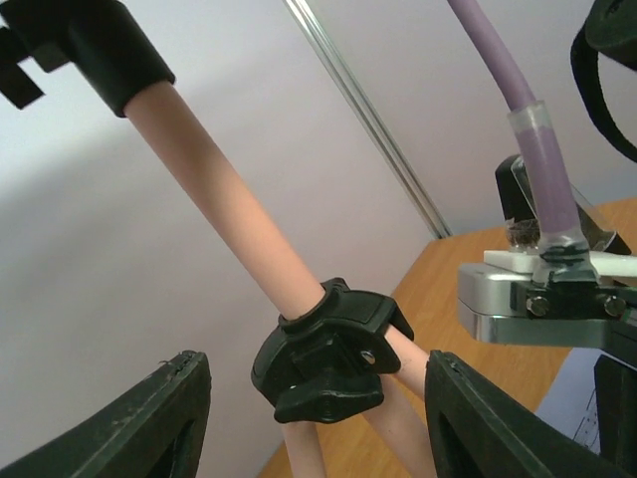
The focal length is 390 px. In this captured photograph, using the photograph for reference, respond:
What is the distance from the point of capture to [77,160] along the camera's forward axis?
0.525 meters

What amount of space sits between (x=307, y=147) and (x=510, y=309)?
65.9cm

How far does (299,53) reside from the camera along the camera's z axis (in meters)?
0.782

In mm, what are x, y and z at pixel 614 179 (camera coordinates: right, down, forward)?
(476, -90, 613)

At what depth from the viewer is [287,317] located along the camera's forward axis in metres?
0.149

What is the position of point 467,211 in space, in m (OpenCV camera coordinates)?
(0.324, -0.052, 0.828)

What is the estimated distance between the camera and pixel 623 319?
0.368 ft

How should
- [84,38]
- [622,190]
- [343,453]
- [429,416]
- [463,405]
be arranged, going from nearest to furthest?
[463,405], [429,416], [84,38], [343,453], [622,190]

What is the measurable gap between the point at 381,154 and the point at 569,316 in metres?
0.773

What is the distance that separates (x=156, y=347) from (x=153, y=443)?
520 mm

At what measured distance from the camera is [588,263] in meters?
0.112

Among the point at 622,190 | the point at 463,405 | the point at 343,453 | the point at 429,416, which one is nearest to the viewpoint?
the point at 463,405

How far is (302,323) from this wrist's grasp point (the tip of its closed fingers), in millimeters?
48

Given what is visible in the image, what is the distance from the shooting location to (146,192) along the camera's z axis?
0.567m

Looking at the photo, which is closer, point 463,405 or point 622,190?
point 463,405

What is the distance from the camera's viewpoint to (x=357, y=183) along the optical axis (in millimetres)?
803

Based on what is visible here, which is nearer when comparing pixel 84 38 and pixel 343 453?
pixel 84 38

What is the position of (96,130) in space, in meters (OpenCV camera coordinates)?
(-0.310, -0.149, 0.545)

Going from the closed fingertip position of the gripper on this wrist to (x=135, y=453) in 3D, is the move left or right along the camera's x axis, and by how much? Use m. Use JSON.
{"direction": "left", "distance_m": 0.028}

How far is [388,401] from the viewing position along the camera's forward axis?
0.523 ft

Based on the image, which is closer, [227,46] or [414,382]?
[414,382]

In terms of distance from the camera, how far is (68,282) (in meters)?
0.492

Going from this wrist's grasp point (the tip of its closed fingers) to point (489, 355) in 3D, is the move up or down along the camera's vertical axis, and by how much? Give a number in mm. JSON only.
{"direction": "down", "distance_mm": 117}

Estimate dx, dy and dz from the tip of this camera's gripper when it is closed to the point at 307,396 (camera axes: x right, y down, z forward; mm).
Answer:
(-3, 20, 34)

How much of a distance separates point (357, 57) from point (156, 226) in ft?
1.695

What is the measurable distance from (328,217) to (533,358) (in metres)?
0.414

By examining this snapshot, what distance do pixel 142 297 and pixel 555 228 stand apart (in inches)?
20.95
